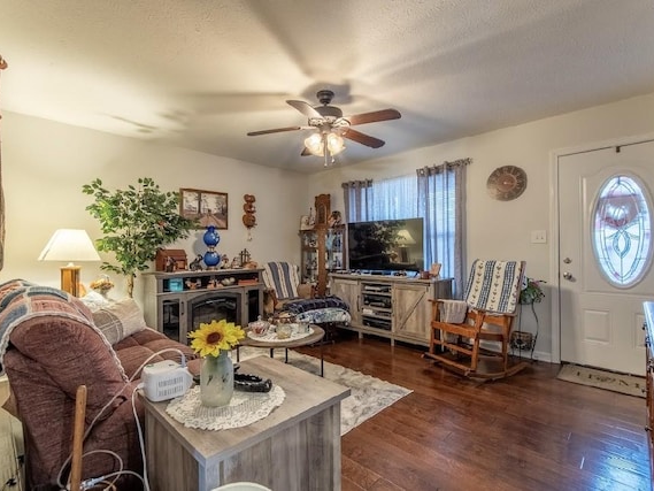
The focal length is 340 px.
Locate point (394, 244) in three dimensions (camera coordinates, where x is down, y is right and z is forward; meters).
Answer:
(-0.02, 0.85, 4.32)

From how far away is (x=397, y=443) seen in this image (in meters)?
2.05

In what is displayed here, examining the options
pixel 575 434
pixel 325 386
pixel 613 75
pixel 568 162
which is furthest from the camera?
pixel 568 162

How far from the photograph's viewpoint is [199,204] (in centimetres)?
438

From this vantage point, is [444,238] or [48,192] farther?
[444,238]

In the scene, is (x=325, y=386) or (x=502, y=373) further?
(x=502, y=373)

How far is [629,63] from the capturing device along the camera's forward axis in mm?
2375

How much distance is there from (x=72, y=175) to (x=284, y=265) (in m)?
2.60

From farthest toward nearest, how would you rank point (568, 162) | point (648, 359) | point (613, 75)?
1. point (568, 162)
2. point (613, 75)
3. point (648, 359)

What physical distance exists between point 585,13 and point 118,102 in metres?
3.32

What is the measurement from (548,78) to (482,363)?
2.51 m

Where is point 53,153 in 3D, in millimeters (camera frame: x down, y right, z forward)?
(-892, -2654, 3310)

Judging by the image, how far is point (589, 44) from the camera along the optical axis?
2.13 meters

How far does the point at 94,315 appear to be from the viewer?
8.03 ft

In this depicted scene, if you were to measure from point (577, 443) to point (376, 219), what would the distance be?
127 inches

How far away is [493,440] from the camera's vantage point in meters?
2.06

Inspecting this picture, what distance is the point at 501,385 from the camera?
9.32 feet

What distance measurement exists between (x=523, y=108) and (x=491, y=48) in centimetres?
123

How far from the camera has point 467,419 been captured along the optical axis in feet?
7.58

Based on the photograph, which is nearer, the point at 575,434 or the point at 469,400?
the point at 575,434

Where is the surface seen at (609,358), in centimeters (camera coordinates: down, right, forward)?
(101, 253, 310)

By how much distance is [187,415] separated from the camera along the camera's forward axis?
44.6 inches

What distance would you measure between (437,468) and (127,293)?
3426 mm
